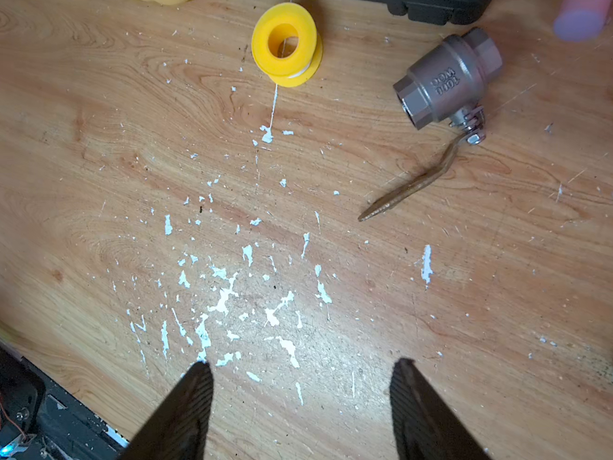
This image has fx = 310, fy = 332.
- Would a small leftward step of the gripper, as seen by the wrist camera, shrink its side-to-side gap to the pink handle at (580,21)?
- no
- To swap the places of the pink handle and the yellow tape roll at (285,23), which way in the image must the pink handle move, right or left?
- left
